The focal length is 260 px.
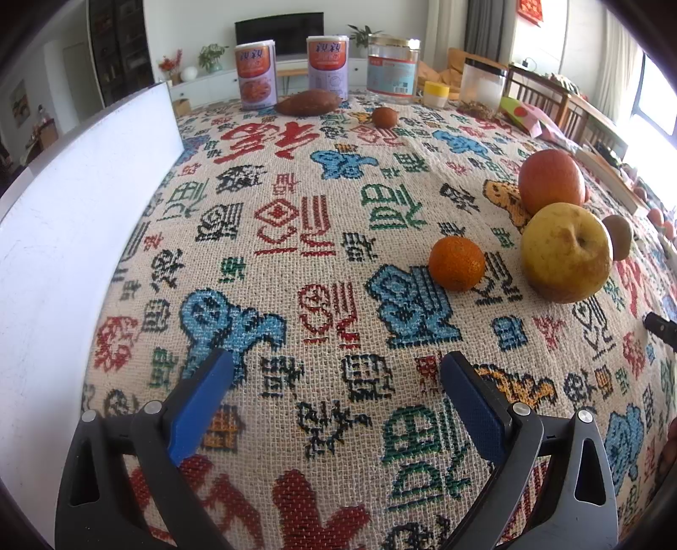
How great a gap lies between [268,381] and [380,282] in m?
0.076

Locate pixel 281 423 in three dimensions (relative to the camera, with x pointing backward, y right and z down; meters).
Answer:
(-0.095, -0.022, 0.059)

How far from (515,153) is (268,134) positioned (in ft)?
1.095

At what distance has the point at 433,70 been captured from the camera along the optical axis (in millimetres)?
1438

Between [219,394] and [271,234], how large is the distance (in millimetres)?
103

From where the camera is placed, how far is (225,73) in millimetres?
1747

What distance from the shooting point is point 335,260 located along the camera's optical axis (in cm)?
14.8

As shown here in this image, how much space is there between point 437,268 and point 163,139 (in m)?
0.284

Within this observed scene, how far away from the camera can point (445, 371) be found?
3.99 inches

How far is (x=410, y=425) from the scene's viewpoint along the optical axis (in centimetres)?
9.4

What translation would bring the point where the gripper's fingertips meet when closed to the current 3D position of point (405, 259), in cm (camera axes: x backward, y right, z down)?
(-1.8, 4.1, -4.7)

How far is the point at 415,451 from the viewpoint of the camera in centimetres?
8.8

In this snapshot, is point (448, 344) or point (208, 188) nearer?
point (448, 344)

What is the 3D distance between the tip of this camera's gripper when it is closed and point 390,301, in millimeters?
38

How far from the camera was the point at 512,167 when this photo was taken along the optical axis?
0.239m

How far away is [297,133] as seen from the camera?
264 mm

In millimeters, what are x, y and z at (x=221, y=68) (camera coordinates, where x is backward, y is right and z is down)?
(-1764, -1116, -2088)

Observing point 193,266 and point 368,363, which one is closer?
point 368,363

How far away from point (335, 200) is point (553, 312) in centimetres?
17.0

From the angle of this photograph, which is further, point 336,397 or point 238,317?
point 238,317

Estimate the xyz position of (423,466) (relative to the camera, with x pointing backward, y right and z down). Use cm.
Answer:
(-8.3, 3.6, 7.6)

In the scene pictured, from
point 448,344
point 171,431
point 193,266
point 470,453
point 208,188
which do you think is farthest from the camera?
point 208,188

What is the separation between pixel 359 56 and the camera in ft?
5.950

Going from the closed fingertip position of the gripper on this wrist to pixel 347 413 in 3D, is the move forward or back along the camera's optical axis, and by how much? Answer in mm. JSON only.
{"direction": "back", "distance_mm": 32}

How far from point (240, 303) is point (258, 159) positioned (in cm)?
15.9

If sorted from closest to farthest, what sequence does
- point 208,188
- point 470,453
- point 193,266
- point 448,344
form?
point 470,453, point 448,344, point 193,266, point 208,188

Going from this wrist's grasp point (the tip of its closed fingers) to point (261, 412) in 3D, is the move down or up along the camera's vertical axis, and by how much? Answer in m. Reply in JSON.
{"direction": "down", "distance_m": 0.021}
